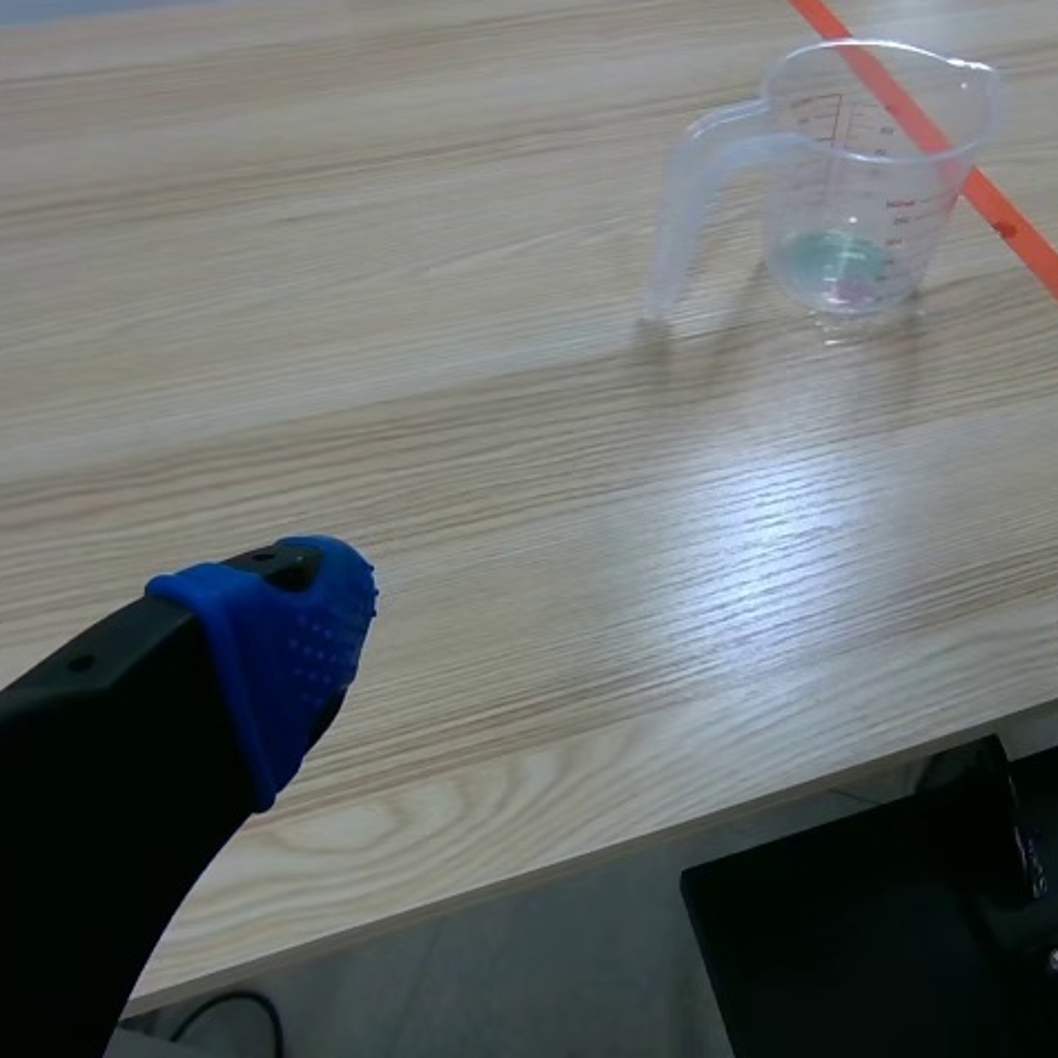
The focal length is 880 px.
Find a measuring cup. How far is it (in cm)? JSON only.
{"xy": [863, 188], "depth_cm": 33.0}
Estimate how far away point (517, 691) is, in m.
0.289
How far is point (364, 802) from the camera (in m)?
0.267
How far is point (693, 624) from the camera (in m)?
0.304
